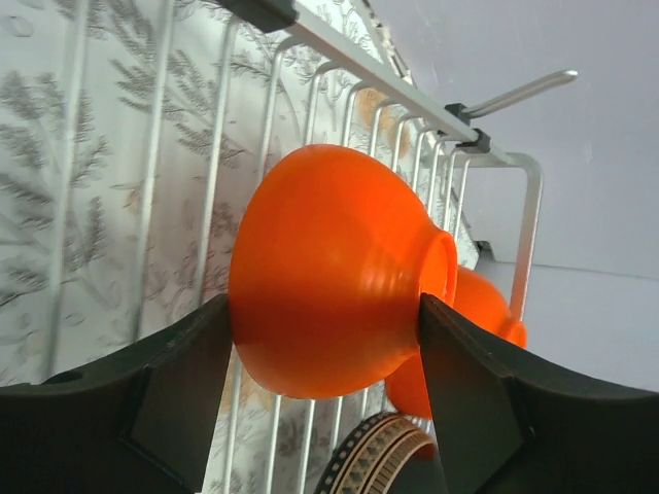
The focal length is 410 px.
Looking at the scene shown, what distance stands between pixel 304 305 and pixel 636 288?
433 millimetres

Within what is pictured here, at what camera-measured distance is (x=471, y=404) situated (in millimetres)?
90

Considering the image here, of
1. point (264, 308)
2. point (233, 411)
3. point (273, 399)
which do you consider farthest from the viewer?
point (273, 399)

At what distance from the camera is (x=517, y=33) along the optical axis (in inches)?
10.49

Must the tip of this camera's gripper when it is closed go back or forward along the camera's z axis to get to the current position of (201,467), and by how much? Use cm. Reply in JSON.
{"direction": "back", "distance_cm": 4.3}

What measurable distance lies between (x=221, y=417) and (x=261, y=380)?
8.7 cm

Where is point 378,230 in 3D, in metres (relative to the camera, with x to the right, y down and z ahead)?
(0.017, -0.007, 0.140)

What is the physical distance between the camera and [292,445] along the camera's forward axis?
10.38 inches

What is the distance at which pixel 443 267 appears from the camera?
169 millimetres

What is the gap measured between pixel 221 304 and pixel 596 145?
12.53 inches

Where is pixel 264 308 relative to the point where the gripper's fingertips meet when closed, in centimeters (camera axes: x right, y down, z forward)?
(-2.0, 0.0, -1.6)

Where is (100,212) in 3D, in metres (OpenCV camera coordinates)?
(-0.091, -0.015, 0.159)

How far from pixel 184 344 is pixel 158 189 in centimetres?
10.3

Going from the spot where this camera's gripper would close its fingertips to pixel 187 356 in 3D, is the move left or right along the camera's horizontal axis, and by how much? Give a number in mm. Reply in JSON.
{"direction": "left", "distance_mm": 32}

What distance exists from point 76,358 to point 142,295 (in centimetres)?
3.4

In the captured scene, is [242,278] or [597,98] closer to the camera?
[242,278]

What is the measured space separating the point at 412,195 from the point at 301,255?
2.24 inches

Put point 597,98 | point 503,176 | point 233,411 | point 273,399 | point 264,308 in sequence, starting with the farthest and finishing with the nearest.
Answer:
point 503,176, point 597,98, point 273,399, point 233,411, point 264,308

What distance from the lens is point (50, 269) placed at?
14.9 centimetres

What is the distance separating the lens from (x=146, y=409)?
0.074 m

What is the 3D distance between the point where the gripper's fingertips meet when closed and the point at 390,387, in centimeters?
11.8

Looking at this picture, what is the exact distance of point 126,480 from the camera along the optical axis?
71 millimetres

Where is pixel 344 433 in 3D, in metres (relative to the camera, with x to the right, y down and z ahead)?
(0.011, 0.139, 0.307)

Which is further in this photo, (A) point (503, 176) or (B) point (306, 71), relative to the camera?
(A) point (503, 176)

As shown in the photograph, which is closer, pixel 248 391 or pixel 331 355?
pixel 331 355

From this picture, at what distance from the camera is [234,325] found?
14.0cm

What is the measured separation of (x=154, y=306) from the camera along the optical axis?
0.181 m
